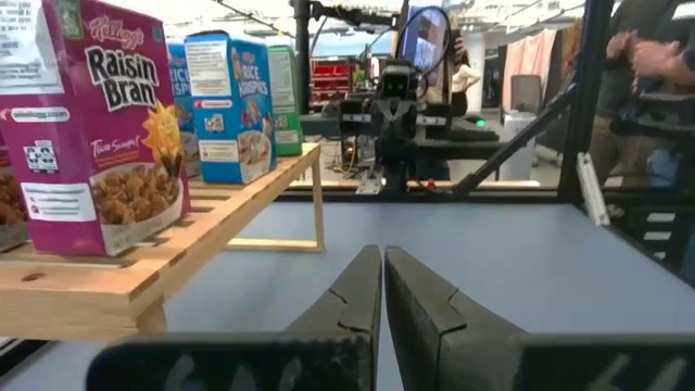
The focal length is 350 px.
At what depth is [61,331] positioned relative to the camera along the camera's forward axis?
153 mm

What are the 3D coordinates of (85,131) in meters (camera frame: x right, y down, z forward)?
(-0.116, -0.029, 0.153)

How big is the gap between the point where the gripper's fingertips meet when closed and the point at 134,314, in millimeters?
113

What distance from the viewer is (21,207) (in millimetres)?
188

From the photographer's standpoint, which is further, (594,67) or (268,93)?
(594,67)

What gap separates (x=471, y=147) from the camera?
1085 millimetres

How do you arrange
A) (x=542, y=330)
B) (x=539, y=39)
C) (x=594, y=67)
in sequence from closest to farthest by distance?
(x=542, y=330)
(x=594, y=67)
(x=539, y=39)

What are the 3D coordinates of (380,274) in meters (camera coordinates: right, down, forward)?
(0.007, 0.018, 0.084)

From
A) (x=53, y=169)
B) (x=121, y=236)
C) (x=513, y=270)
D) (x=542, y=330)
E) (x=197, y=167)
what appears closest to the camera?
(x=53, y=169)

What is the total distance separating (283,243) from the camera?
558 mm

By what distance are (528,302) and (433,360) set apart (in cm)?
40.8

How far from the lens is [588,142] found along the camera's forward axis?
67.5 centimetres

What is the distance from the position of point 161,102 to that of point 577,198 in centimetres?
75.8

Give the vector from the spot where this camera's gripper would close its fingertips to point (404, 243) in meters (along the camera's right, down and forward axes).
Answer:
(0.076, 0.053, 0.456)

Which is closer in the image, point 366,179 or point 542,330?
point 542,330

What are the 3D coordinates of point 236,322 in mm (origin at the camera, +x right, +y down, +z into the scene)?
(-127, 136, 388)

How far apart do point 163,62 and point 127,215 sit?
0.093 meters

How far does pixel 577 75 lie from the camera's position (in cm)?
64.3

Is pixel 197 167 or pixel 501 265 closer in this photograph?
pixel 197 167

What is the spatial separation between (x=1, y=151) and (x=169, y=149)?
0.253ft

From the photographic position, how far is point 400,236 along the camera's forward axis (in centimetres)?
59.3

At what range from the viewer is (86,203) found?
0.520 ft

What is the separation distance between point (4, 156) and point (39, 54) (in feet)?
0.251

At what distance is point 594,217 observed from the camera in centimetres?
62.7

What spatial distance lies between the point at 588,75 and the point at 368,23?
32.41 inches

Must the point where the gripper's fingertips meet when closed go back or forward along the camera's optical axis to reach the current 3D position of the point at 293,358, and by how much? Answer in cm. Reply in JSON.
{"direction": "back", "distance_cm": 7.4}

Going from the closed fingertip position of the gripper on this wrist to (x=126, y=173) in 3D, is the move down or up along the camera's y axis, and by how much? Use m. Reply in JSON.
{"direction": "up", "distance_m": 0.032}
